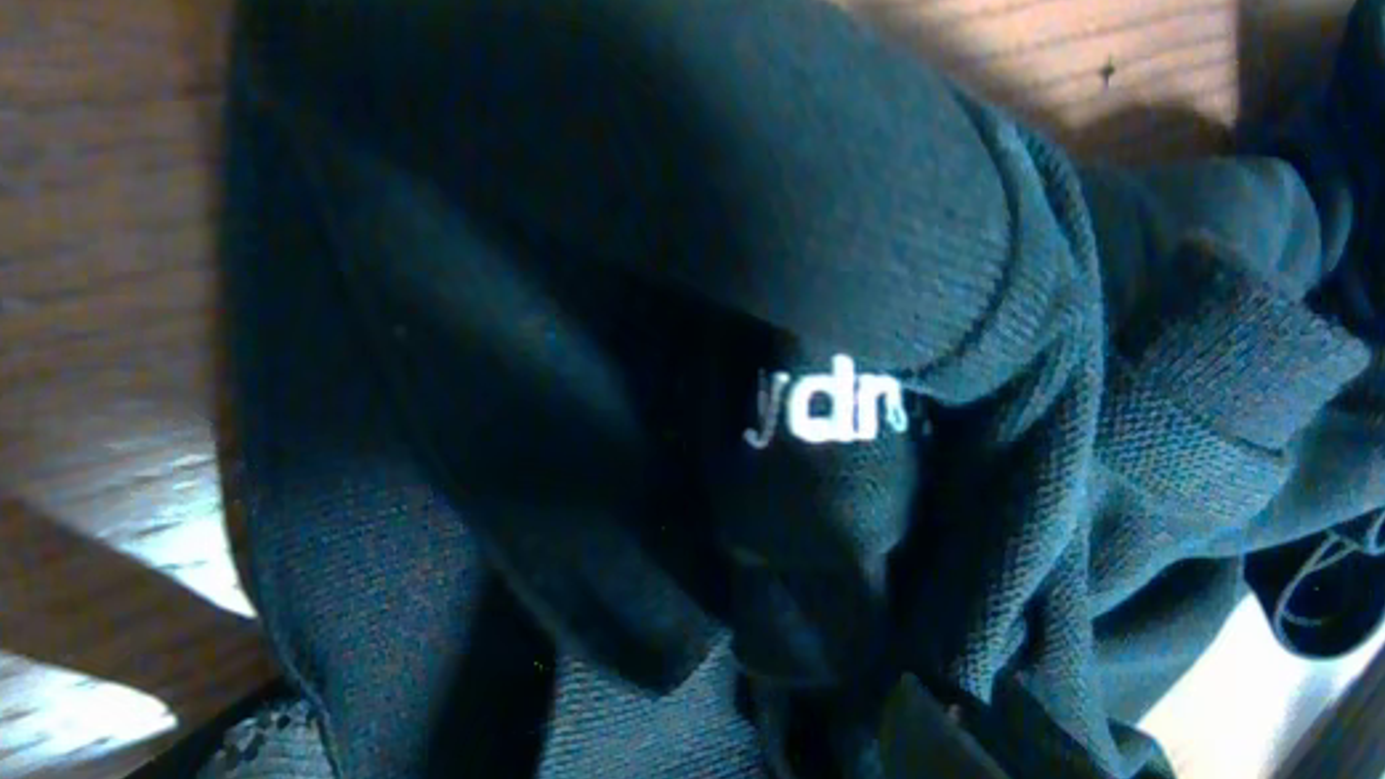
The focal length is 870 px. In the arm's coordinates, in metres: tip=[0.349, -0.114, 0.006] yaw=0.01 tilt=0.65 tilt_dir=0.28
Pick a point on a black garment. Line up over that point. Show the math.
Black garment: pixel (612, 187)
Spot straight below the gripper: (586, 708)
Error right in the picture ≈ -0.003 m
Error up in the picture ≈ 0.057 m
Picture right, in the arm's axes = (cos(yaw), sin(yaw)) = (cos(0.01), sin(0.01)) = (1.000, 0.010)
Picture up, in the arm's axes = (-sin(yaw), cos(yaw)) = (-0.010, 1.000)
Move = error right * picture right + error up * picture up = -0.003 * (1.000, 0.010) + 0.057 * (-0.010, 1.000) = (-0.004, 0.057) m
Target = tip + move = (0.349, -0.114) + (-0.004, 0.057) = (0.345, -0.057) m
Distance to move = sqrt((-0.004)^2 + 0.057^2) = 0.057 m
Lined up to begin with (within 0.02 m)? 0.057 >= 0.02, so no
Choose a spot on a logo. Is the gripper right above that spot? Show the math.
Logo: pixel (859, 400)
Spot straight below the gripper: (586, 708)
Error right in the picture ≈ 0.023 m
Error up in the picture ≈ 0.036 m
Picture right, in the arm's axes = (cos(yaw), sin(yaw)) = (cos(0.01), sin(0.01)) = (1.000, 0.010)
Picture up, in the arm's axes = (-sin(yaw), cos(yaw)) = (-0.010, 1.000)
Move = error right * picture right + error up * picture up = 0.023 * (1.000, 0.010) + 0.036 * (-0.010, 1.000) = (0.023, 0.036) m
Target = tip + move = (0.349, -0.114) + (0.023, 0.036) = (0.372, -0.078) m
Distance to move = sqrt(0.023^2 + 0.036^2) = 0.043 m
Lined up (within 0.02 m)? 0.043 >= 0.02, so no
